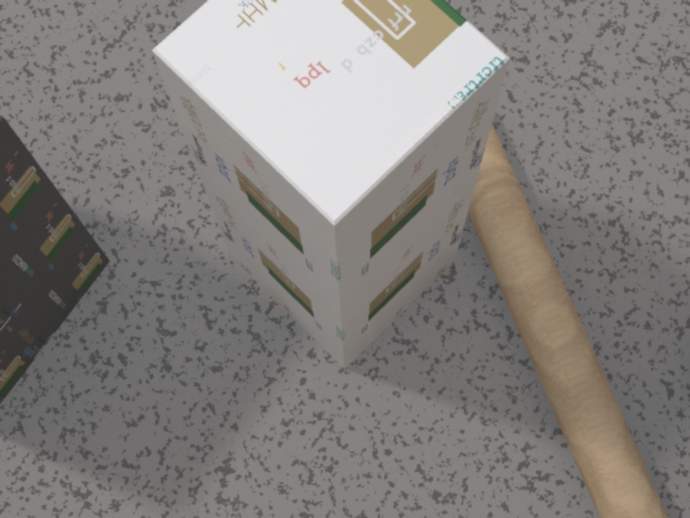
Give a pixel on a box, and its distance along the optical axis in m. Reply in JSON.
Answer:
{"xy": [335, 147], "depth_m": 0.321}

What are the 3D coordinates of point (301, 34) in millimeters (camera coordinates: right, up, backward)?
(-12, 60, -330)

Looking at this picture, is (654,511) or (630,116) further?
(630,116)

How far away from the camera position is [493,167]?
0.508 metres

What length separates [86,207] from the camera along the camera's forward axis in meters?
0.533

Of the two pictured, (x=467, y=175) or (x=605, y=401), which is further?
(x=605, y=401)

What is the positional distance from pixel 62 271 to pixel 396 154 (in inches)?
8.17

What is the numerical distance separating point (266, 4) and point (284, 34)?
0.033ft

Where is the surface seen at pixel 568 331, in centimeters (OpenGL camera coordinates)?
(8.9, -2.9, -49.0)

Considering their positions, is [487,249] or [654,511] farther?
[487,249]

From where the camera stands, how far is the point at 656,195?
53.1cm

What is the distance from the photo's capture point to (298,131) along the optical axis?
32.3 centimetres

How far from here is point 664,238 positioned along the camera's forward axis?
526mm

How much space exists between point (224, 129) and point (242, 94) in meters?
0.013

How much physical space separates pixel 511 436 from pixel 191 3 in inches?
9.38

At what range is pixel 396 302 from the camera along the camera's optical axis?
48.7 centimetres

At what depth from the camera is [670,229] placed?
1.729ft

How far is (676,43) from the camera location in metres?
0.550
